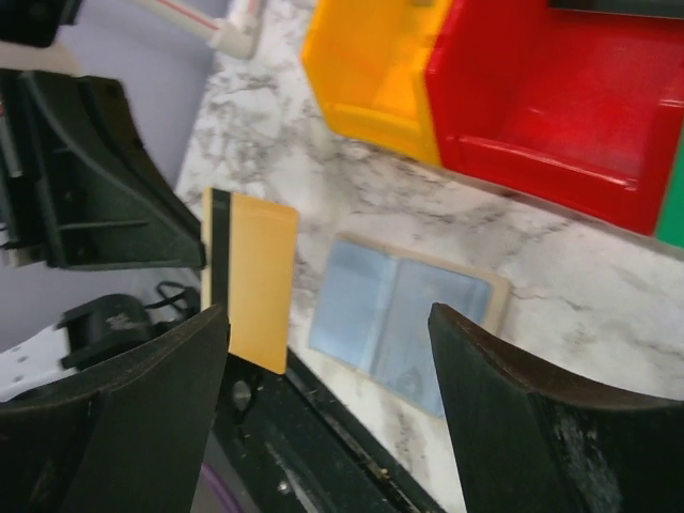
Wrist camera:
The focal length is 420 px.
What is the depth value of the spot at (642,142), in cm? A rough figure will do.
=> About 21 centimeters.
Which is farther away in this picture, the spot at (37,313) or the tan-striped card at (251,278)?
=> The spot at (37,313).
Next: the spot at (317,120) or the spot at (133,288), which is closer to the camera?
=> The spot at (317,120).
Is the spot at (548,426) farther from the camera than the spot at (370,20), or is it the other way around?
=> The spot at (370,20).
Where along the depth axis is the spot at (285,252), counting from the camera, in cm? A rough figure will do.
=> About 19 centimeters.
